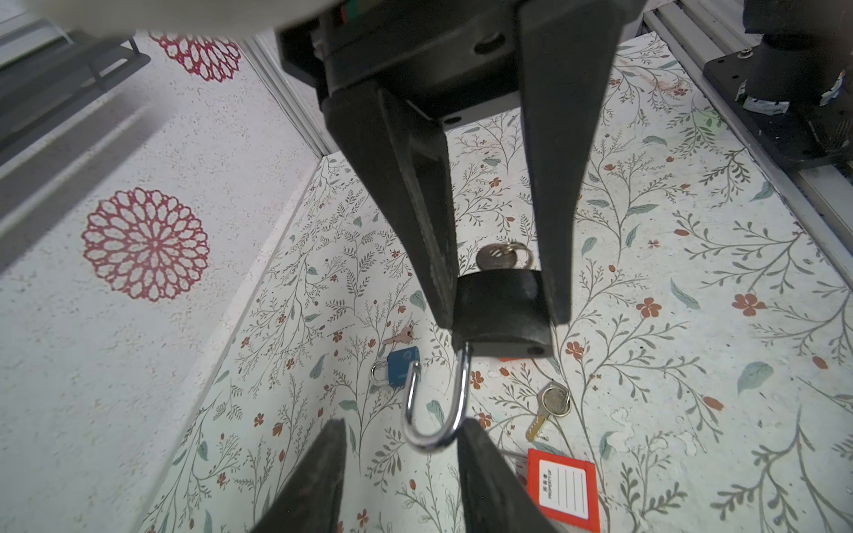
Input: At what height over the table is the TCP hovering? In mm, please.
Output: 210 millimeters.
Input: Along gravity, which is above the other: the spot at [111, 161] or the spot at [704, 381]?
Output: The spot at [111, 161].
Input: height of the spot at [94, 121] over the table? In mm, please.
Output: 314 millimeters.
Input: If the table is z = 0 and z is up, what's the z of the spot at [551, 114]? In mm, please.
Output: 261 millimeters.
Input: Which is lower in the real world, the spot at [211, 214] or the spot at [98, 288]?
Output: The spot at [211, 214].
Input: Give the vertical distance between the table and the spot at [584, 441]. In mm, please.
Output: 0 millimeters.
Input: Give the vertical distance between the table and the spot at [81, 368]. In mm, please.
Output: 141 millimeters.
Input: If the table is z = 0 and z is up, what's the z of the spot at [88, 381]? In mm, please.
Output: 125 millimeters.
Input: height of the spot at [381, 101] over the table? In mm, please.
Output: 275 millimeters.
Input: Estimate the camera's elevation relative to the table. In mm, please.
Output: 304 millimeters.
